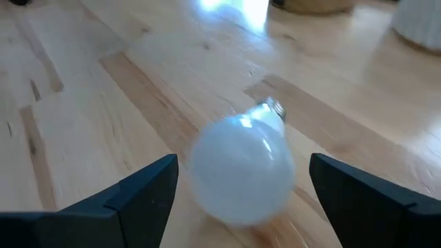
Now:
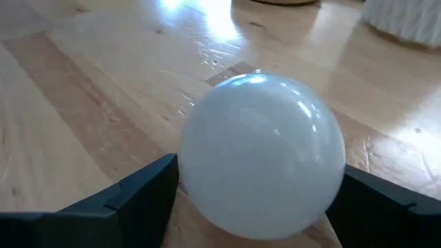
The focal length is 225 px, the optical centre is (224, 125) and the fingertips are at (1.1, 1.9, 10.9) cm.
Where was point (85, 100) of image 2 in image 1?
[158, 105]
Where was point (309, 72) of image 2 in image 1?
[331, 82]
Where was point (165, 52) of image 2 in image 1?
[211, 65]
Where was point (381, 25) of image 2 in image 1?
[408, 34]
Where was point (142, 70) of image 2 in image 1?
[195, 81]
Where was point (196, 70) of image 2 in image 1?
[236, 81]
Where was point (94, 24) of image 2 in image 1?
[156, 42]
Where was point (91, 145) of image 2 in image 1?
[165, 136]
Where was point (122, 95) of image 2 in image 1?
[182, 102]
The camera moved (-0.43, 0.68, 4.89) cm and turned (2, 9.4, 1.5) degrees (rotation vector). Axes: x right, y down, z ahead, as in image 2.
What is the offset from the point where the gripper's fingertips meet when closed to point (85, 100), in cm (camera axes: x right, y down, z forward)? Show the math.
In image 1: (158, 105)
Lens distortion: small
With the camera's turn undone = (158, 105) rotated by (-2, -9.4, -1.5) degrees = (115, 114)
Shift in x = 115 - 85 = 30 px
Pixels from centre = 115 - 224 = -109 px
Depth = (focal length × move right - pixels from centre × move ahead) / shift = (225 × (-0.43) - (-109) × 4.89) / 30 = (-96.75 - (-533.01)) / 30 = 436.26 / 30 = 14.5 cm
Right of the camera = (x - centre x) × depth / focal length = (85 - 224) × 14.5 / 225 = -9.0 cm
Down from the camera = (y - centre y) × depth / focal length = (100 - 125) × 14.5 / 225 = -1.6 cm
Offset = (right, down, depth) - fingertips = (-9.0, -1.6, 14.5) - (1.1, 1.9, 10.9) = (-10.1, -3.5, 3.6) cm
Is that point where the fingertips would close? no
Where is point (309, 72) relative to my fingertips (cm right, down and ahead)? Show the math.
In image 1: (331, 82)
Lens distortion: small, but the parallax is too slight for a reliable depth
Depth by eye ≈ 18.1 cm
Right of the camera = (x - centre x) × depth / focal length = (309 - 224) × 18.1 / 225 = 6.8 cm
Down from the camera = (y - centre y) × depth / focal length = (72 - 125) × 18.1 / 225 = -4.3 cm
Offset = (right, down, depth) - fingertips = (6.8, -4.3, 18.1) - (1.1, 1.9, 10.9) = (5.7, -6.2, 7.2) cm
Is that point where the fingertips would close? no
